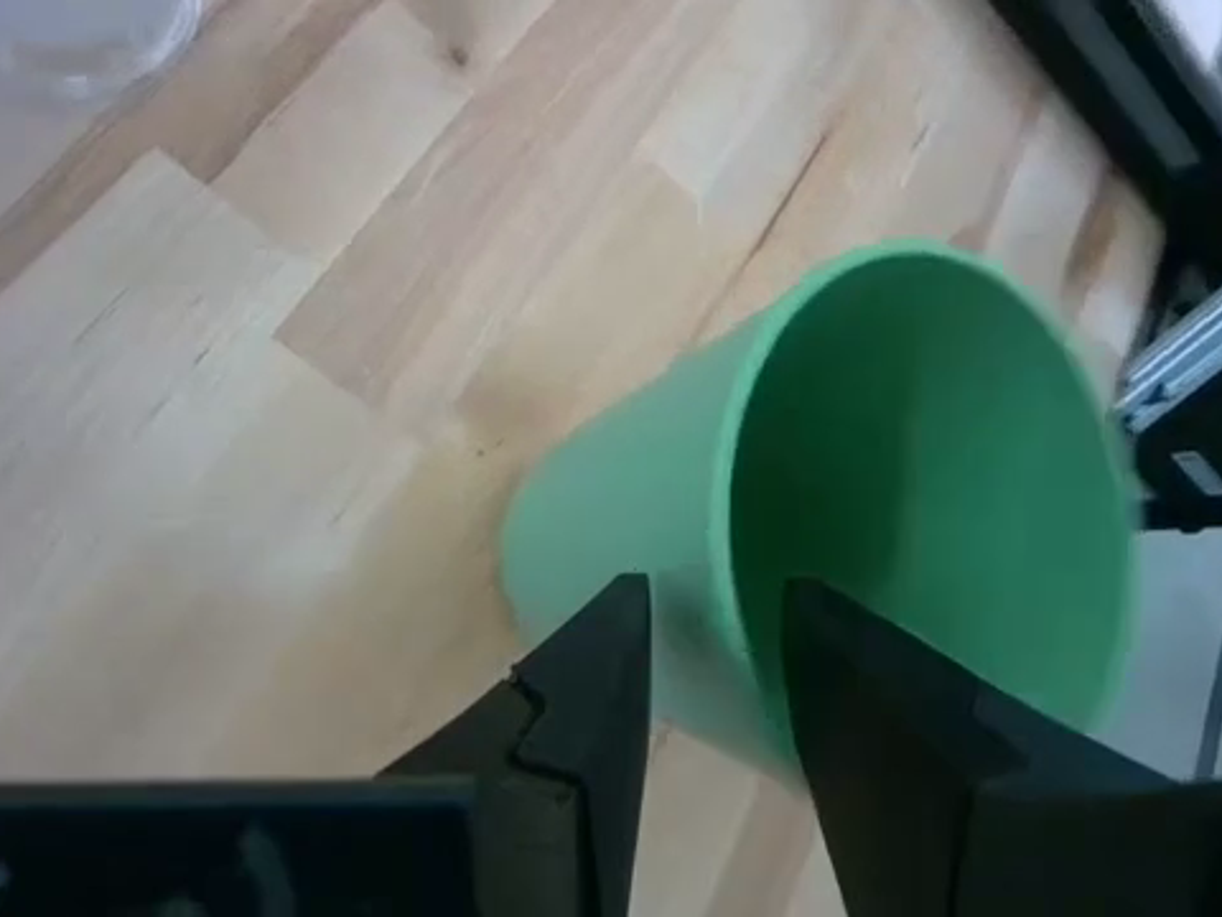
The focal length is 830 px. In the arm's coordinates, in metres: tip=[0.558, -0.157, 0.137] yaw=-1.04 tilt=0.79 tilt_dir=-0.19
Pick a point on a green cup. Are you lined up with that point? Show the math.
Green cup: pixel (871, 449)
Where the gripper would land, going straight down: (433, 627)
Gap right in the image: about 0.058 m
Gap up in the image: about 0.034 m
Image right, in the arm's axes = (cos(yaw), sin(yaw)) = (cos(-1.04), sin(-1.04)) = (0.506, -0.862)
Image up, in the arm's axes = (-sin(yaw), cos(yaw)) = (0.862, 0.506)
Move = gap right * image right + gap up * image up = 0.058 * (0.506, -0.862) + 0.034 * (0.862, 0.506) = (0.059, -0.033) m
Goal = tip + move = (0.558, -0.157) + (0.059, -0.033) = (0.617, -0.190) m
Length of the move = sqrt(0.059^2 + (-0.033)^2) = 0.068 m
Lined up (within 0.02 m)? 0.068 >= 0.02, so no
